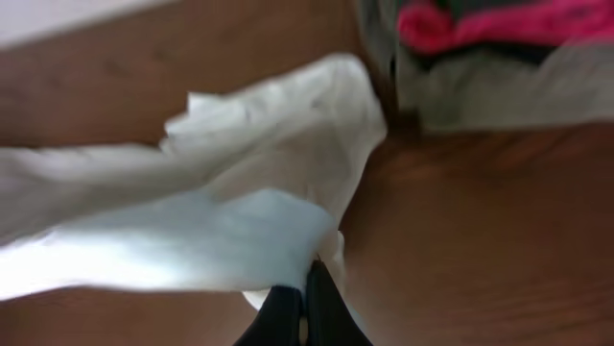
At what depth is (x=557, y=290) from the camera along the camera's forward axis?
28.5cm

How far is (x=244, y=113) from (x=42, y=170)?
321mm

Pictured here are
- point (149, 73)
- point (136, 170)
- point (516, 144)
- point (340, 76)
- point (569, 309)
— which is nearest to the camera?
point (569, 309)

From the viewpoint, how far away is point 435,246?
1.045ft

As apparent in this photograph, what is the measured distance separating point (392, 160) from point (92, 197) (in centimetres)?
39.1

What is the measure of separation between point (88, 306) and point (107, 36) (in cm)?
41.1

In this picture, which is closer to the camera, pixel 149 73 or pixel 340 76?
pixel 340 76

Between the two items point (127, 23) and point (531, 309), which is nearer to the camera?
point (531, 309)

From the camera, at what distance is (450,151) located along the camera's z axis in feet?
1.107

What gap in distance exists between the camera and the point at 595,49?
27.2 centimetres

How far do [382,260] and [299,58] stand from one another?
0.271 m

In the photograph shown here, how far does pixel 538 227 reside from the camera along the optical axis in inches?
11.84

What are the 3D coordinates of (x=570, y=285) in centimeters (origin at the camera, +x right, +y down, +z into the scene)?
(24.5, 10.5, 28.4)

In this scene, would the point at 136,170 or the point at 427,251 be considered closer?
the point at 427,251

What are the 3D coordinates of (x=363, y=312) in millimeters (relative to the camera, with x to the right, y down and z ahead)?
(61, 145, 319)

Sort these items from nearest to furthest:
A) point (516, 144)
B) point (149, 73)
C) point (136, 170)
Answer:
point (516, 144), point (136, 170), point (149, 73)

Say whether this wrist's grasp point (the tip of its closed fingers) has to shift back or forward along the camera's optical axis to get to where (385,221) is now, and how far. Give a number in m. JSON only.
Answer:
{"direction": "forward", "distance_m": 0.241}

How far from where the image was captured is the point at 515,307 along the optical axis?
0.290 meters

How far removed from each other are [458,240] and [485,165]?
0.084 m

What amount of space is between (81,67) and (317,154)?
432 mm

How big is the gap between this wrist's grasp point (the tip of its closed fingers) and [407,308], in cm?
26.0

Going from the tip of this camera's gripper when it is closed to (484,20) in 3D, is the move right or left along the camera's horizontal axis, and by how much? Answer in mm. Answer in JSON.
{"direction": "right", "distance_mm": 144}

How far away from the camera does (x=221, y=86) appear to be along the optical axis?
0.428 meters

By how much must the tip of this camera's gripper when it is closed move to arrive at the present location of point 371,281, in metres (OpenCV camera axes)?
(0.071, 0.079, 0.230)

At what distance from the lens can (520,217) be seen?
307 mm

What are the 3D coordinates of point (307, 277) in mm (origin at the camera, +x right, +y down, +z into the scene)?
(1, 28, 84)

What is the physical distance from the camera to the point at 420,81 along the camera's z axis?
29.7 cm
